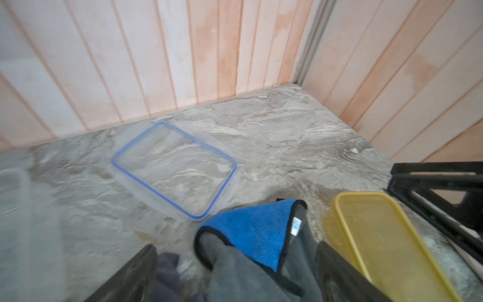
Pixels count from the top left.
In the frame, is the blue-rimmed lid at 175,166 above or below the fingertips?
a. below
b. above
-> b
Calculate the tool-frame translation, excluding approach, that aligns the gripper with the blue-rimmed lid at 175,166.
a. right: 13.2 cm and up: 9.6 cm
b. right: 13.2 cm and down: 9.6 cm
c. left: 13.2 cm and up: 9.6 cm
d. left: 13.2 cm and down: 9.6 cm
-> d
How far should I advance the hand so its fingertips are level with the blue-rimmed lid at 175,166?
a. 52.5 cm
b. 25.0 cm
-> b
